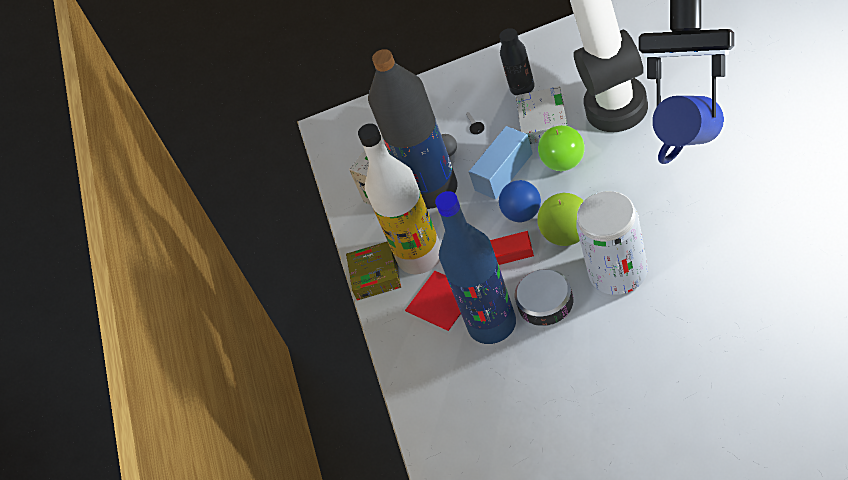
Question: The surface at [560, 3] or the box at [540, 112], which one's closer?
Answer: The box at [540, 112].

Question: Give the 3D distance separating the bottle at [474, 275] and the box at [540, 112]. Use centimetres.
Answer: 46 cm.

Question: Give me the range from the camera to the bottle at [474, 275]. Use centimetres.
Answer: 178 cm.

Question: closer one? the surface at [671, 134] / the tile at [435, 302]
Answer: The surface at [671, 134].

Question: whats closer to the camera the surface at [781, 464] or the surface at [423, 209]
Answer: The surface at [781, 464].

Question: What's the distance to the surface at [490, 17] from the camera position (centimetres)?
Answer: 327 cm.

